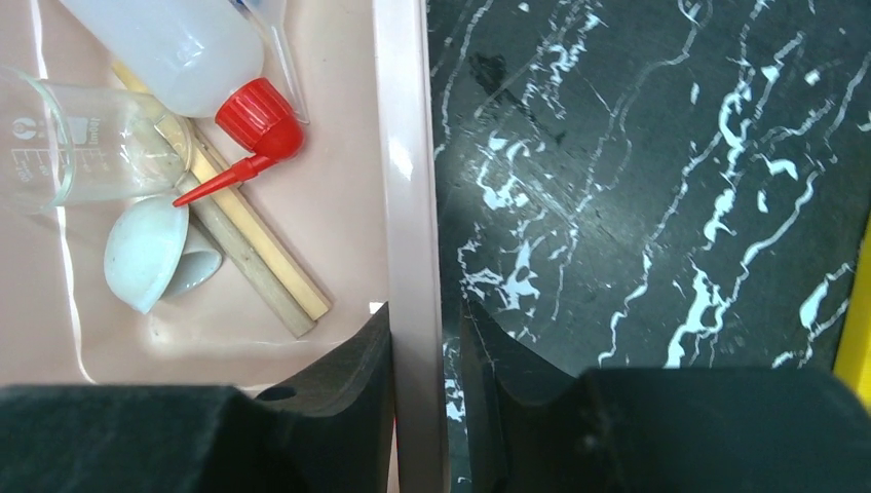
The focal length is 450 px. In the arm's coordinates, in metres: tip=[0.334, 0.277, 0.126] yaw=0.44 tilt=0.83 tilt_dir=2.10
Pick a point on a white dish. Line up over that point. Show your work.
White dish: at (144, 252)
Going straight down, the gripper lands at: (412, 303)
Gap right in the image ≈ -0.137 m
Gap up in the image ≈ 0.014 m
Image right, in the arm's axes = (cos(yaw), sin(yaw)) = (cos(0.44), sin(0.44)) = (0.905, 0.426)
Image up, in the arm's axes = (-sin(yaw), cos(yaw)) = (-0.426, 0.905)
Move = gap right × image right + gap up × image up = -0.137 × (0.905, 0.426) + 0.014 × (-0.426, 0.905) = (-0.130, -0.046) m
New position = tip + move = (0.334, 0.277) + (-0.130, -0.046) = (0.204, 0.231) m
Distance to move = √((-0.130)² + (-0.046)²) = 0.138 m
Lined up before the move (within 0.02 m)? 0.138 ≥ 0.02, so no
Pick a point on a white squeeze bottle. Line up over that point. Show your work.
White squeeze bottle: at (169, 41)
Going straight down, the gripper lands at: (412, 303)
Gap right in the image ≈ -0.112 m
Gap up in the image ≈ 0.107 m
Image right, in the arm's axes = (cos(yaw), sin(yaw)) = (cos(0.44), sin(0.44)) = (0.905, 0.426)
Image up, in the arm's axes = (-sin(yaw), cos(yaw)) = (-0.426, 0.905)
Move = gap right × image right + gap up × image up = -0.112 × (0.905, 0.426) + 0.107 × (-0.426, 0.905) = (-0.147, 0.049) m
New position = tip + move = (0.334, 0.277) + (-0.147, 0.049) = (0.187, 0.326) m
Distance to move = √((-0.147)² + 0.049²) = 0.155 m
Lined up before the move (within 0.02 m)? 0.155 ≥ 0.02, so no
